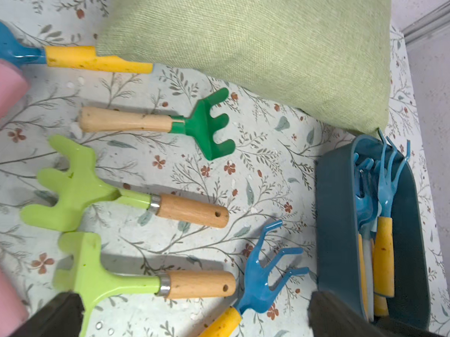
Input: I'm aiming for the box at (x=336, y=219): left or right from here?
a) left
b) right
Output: b
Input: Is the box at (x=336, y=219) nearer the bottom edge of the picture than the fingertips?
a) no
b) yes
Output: a
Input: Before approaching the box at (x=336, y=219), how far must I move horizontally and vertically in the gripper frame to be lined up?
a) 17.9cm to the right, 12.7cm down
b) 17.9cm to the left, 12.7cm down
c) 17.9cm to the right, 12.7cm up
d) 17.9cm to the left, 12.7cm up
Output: a
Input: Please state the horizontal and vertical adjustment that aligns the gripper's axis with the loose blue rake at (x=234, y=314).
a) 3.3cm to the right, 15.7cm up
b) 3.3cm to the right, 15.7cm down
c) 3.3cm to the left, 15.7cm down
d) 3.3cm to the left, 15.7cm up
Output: b
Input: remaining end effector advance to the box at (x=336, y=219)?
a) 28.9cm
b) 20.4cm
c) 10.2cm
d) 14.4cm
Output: b
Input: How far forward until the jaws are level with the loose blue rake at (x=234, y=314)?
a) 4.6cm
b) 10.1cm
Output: b
